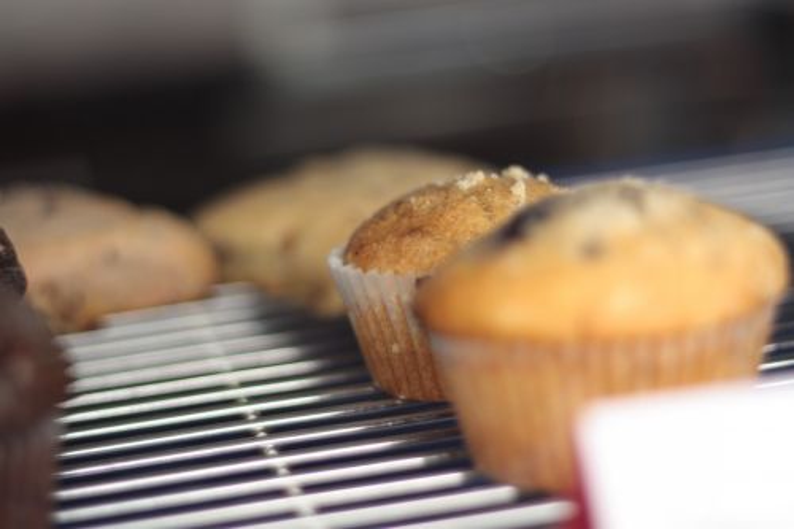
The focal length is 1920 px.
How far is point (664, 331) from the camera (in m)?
0.376
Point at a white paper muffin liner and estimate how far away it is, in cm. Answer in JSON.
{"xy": [567, 380], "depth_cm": 39.3}
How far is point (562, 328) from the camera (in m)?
0.377
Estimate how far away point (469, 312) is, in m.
0.387
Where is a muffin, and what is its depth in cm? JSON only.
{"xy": [594, 316], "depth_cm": 37.5}
